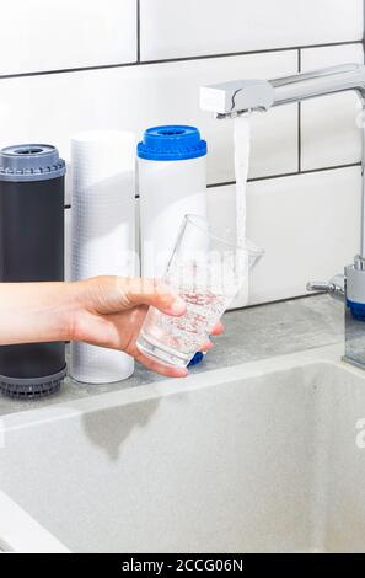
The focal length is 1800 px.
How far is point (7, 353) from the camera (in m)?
1.820
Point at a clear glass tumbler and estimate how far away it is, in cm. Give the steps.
Pixel: (199, 290)
Opposite edges: (160, 362), (223, 239)
Size in pixels = sqrt((223 - 160)^2 + (362 - 239)^2) = 138 px
Actual size ≈ 12.7 cm
Depth = focal length * actual size / size in pixels = 1800 * 12.7 / 138 = 165.7 cm
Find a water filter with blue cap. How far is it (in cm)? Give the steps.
Pixel: (167, 191)
Opposite edges: (177, 124), (192, 360)
Size in pixels = sqrt((192 - 177)^2 + (360 - 124)^2) = 236 px
Actual size ≈ 24.7 cm
Depth = focal length * actual size / size in pixels = 1800 * 24.7 / 236 = 188.4 cm
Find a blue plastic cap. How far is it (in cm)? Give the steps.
Pixel: (171, 144)
Opposite edges: (138, 145), (205, 143)
Size in pixels = sqrt((205 - 138)^2 + (145 - 143)^2) = 67 px
Actual size ≈ 7.0 cm
Depth = focal length * actual size / size in pixels = 1800 * 7.0 / 67 = 188.1 cm
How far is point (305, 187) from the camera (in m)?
2.121
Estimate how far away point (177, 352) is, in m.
1.681
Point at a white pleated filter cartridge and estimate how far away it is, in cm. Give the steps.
Pixel: (102, 234)
Opposite edges: (100, 381), (105, 130)
Size in pixels = sqrt((105 - 100)^2 + (381 - 130)^2) = 251 px
Actual size ≈ 25.8 cm
Depth = focal length * actual size / size in pixels = 1800 * 25.8 / 251 = 185.0 cm
